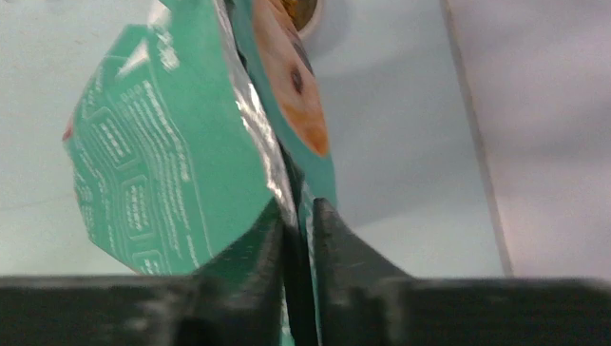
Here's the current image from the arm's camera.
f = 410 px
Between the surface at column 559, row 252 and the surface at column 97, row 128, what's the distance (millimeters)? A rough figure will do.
The distance is about 582 mm.
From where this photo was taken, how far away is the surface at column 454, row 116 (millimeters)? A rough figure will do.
About 597 mm from the camera.
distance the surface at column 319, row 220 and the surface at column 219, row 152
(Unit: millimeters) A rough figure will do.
It comes to 67 mm.
